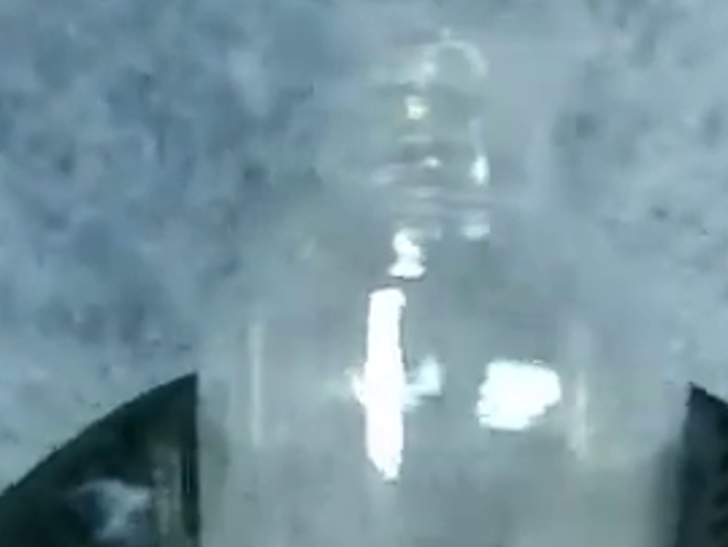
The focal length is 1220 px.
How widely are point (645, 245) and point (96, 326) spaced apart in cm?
5.7

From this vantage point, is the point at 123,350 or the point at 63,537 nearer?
the point at 63,537

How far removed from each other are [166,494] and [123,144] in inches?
1.36

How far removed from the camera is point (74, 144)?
11.8 cm

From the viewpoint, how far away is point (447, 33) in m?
0.11

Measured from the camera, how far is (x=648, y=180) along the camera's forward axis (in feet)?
0.39

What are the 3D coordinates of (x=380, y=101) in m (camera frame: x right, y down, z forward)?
(0.002, -0.016, 0.115)

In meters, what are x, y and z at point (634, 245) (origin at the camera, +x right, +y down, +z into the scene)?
(0.027, -0.003, 0.123)

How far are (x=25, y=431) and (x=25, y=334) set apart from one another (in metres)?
0.01

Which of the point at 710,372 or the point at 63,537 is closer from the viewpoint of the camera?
the point at 63,537

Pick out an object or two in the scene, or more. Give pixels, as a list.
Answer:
- clear plastic bottle (431,245)

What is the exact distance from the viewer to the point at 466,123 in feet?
0.38

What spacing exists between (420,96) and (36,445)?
0.06 m

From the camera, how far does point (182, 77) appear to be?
11.5cm

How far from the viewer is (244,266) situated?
0.12 metres

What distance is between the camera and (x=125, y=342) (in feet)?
0.42

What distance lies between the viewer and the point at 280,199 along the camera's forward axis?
120 mm
